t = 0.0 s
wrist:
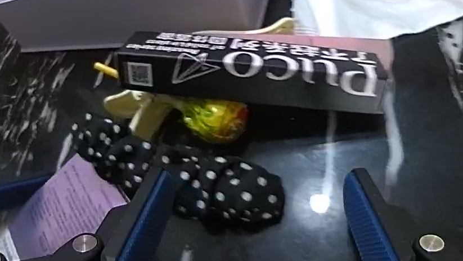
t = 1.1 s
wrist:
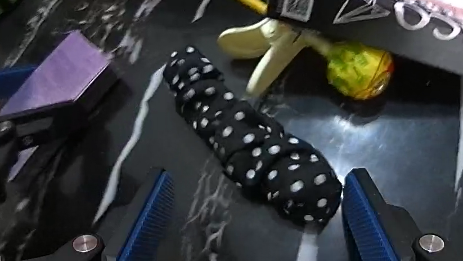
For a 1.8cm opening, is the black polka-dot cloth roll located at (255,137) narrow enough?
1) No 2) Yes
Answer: 1) No
